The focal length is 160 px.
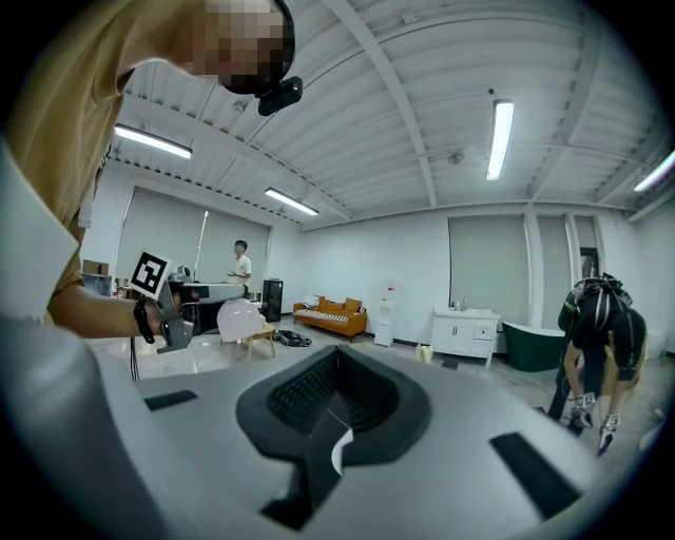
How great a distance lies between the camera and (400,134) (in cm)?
139.7

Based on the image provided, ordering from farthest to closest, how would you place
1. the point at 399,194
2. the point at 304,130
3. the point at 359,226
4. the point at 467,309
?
the point at 359,226 → the point at 399,194 → the point at 467,309 → the point at 304,130

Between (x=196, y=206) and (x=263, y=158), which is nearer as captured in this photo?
(x=263, y=158)

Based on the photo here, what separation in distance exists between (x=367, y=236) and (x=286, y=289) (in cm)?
263.6

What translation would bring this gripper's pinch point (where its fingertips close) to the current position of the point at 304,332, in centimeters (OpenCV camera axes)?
(-64.2, 128.2, 303.7)

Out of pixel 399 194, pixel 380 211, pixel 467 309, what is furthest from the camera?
pixel 380 211

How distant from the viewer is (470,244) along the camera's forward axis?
2.305m

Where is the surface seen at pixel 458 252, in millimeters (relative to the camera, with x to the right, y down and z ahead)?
(2177, -281, 2423)

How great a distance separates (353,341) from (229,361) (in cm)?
210.2

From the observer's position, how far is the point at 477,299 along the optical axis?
7.074 ft

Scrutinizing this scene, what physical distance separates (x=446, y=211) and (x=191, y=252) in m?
5.304

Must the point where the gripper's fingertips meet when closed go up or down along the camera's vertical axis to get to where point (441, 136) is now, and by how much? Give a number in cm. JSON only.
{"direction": "up", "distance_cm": 152.9}

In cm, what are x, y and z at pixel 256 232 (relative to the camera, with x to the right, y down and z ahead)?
(-207.3, -94.5, 390.4)

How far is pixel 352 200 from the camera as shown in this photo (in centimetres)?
308.5

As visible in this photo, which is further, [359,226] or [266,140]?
[359,226]

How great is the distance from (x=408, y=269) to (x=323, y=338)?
6.902 ft

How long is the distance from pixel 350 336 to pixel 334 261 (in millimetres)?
1838

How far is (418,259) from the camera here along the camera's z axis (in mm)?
2790

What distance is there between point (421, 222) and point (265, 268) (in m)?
3.862

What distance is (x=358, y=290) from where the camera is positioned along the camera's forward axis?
3.471 meters

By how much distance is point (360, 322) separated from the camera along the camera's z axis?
3.101 m

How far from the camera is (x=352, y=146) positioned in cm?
167.4

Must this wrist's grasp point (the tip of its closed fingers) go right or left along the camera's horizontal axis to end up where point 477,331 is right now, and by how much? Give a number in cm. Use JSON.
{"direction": "right", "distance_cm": 200.1}

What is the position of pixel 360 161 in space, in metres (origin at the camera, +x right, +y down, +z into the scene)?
(0.339, -1.471, 1.952)

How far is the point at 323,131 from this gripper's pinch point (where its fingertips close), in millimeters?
2105

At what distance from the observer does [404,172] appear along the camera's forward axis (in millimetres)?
2040
